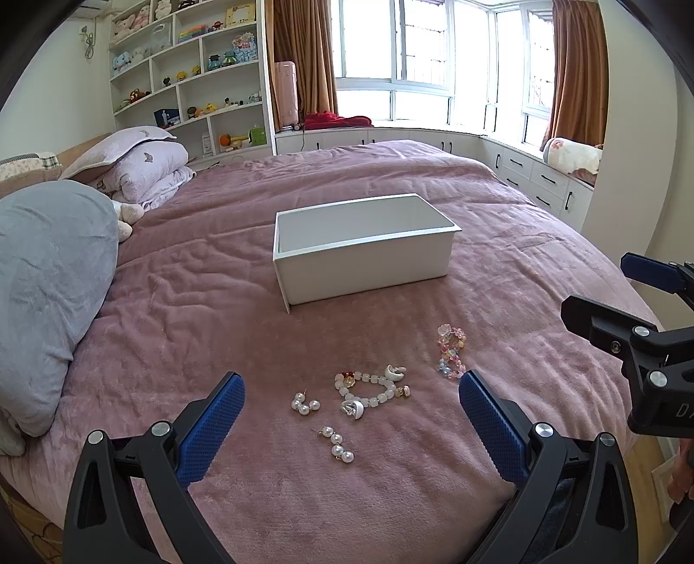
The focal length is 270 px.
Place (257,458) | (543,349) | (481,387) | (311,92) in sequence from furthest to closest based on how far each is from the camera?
(311,92)
(543,349)
(257,458)
(481,387)

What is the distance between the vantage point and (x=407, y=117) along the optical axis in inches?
88.20

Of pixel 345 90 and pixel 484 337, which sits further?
pixel 345 90

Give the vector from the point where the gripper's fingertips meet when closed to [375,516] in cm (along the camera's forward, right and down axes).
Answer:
(4.4, 2.3, 15.3)

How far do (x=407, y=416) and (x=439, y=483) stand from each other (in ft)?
0.271

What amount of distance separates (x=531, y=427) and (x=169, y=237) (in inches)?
34.19

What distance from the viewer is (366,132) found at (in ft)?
5.846

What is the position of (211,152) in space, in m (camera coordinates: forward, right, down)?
(1.389, -0.911, -0.978)

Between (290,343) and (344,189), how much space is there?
55.4cm

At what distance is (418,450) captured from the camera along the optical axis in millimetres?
223

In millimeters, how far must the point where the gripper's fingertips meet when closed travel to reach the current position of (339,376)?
190

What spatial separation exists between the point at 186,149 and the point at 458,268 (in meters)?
1.865

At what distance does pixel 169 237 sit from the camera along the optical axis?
64.8cm

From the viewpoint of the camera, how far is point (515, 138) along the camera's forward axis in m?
2.027

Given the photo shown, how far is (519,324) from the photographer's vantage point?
0.355 meters

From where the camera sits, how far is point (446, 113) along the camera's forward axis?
2.250 meters

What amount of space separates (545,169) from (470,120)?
5.028 ft

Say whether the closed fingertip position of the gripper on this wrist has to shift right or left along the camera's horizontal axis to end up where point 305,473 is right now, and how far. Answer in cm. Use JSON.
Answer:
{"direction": "left", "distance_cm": 4.1}

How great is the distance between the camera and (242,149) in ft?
4.572

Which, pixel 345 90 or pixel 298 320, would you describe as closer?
pixel 298 320

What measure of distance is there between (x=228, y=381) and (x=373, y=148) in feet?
4.807

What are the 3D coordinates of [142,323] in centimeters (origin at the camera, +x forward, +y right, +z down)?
(40.6, -40.6, 4.6)

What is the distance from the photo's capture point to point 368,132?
5.830 feet

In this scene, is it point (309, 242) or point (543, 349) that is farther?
point (309, 242)

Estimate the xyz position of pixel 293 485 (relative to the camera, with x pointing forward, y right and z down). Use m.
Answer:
(0.199, -0.052, 0.171)

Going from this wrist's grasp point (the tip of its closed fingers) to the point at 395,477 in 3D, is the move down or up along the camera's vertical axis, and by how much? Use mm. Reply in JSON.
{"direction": "down", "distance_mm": 128}

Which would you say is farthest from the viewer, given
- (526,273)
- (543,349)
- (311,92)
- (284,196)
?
(311,92)
